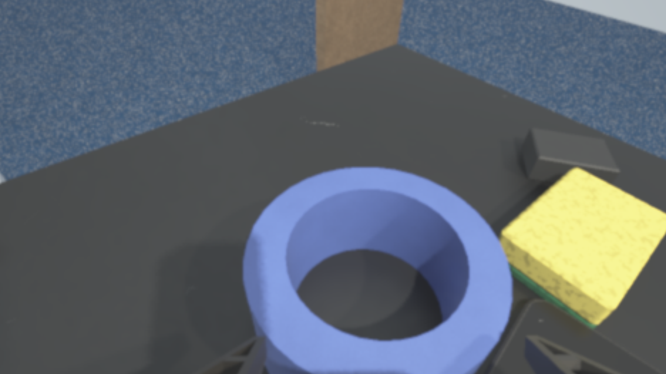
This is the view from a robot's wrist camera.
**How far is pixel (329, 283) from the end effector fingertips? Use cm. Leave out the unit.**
8.2

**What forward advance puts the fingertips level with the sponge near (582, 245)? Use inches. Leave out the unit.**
3.1

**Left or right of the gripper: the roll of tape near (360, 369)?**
left

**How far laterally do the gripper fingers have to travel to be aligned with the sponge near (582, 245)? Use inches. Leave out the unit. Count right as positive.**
+4.2

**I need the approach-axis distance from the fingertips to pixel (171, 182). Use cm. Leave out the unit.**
13.4

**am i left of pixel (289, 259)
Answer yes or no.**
No.

